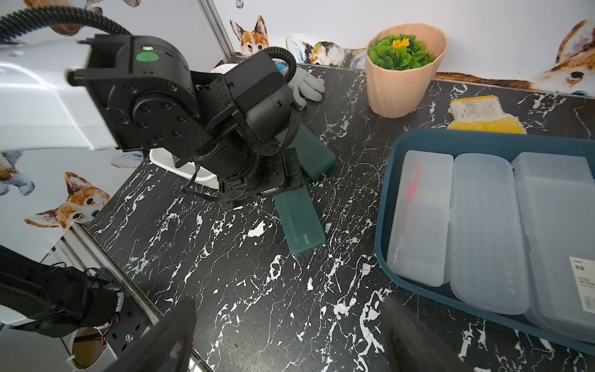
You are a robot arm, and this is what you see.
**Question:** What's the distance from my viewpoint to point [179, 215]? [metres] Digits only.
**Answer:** 0.506

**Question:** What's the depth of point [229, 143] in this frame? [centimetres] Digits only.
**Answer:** 21.4

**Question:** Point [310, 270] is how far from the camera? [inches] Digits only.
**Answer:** 14.7

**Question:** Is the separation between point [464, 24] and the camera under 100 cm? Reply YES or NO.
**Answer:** YES.

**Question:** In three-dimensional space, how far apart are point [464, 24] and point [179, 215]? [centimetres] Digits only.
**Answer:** 73.5

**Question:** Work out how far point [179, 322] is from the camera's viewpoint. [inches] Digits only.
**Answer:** 3.0

